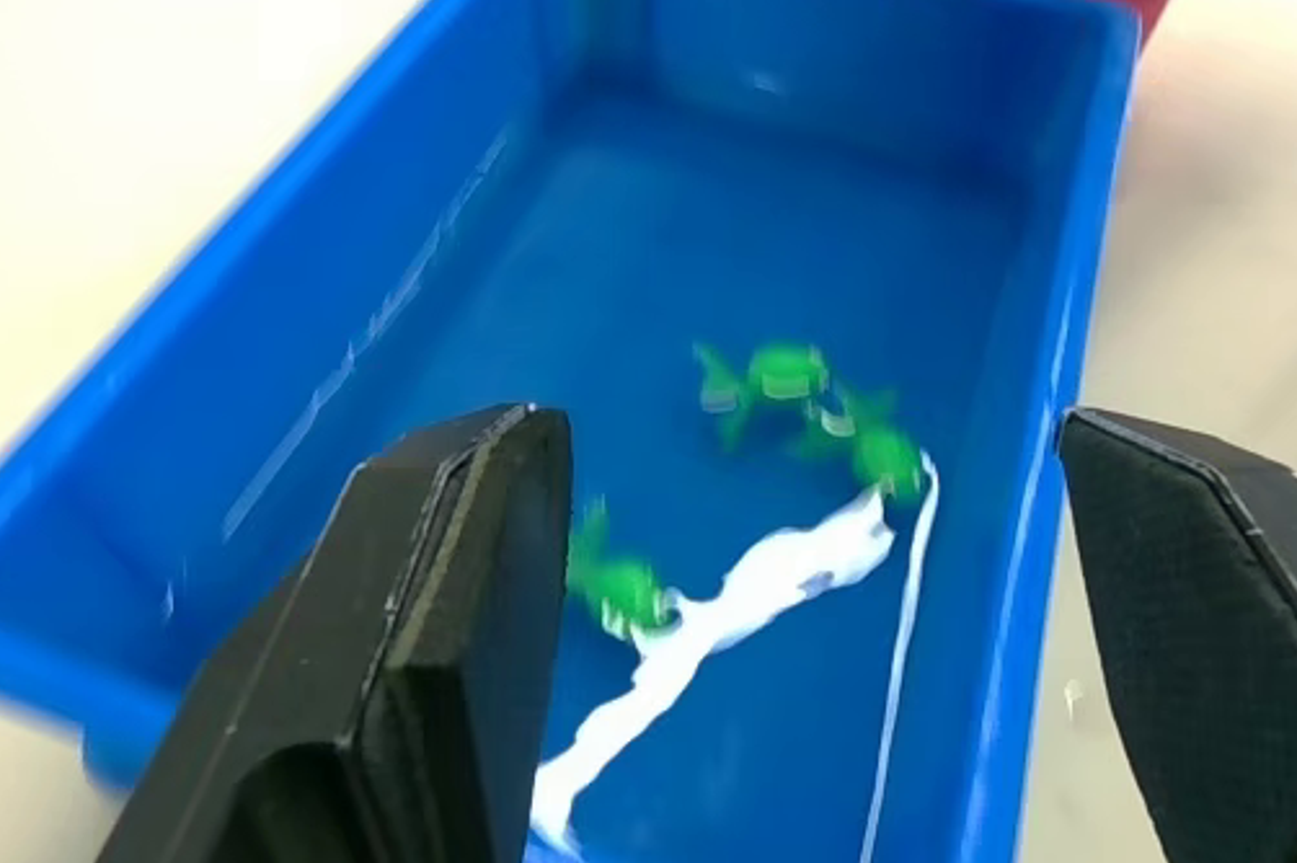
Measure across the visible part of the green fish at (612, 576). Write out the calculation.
Real size ≈ 1.4 cm
Edge pixels: (582, 599), (634, 561)
Apparent size = √((634 - 582)² + (599 - 561)²) = 64 px
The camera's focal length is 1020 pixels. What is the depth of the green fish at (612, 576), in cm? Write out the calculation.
Distance from the camera = focal length · real size / apparent size = 1020 · 1.4 / 64 = 22.3 cm
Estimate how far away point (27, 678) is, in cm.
15.5
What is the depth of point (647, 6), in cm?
30.0
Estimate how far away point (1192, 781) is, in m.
0.073
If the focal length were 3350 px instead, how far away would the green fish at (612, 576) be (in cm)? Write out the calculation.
Distance from the camera = focal length · real size / apparent size = 3350 · 1.4 / 64 = 73.3 cm
